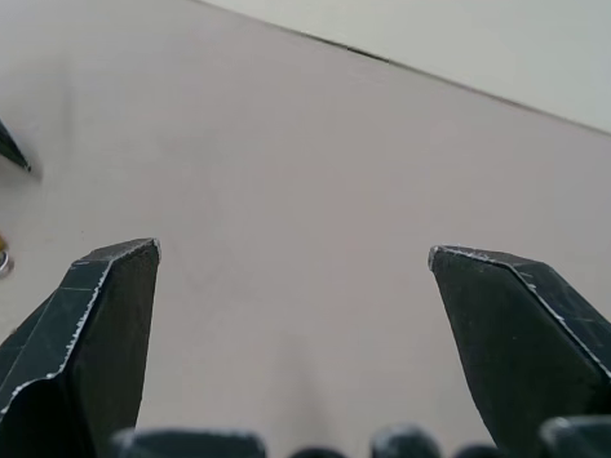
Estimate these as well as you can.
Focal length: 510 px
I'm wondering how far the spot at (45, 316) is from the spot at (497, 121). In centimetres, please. 25 centimetres
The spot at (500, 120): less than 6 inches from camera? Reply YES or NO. NO
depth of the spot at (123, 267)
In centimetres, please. 8 centimetres
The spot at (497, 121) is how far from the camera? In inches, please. 11 inches
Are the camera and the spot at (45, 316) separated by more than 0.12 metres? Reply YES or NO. NO
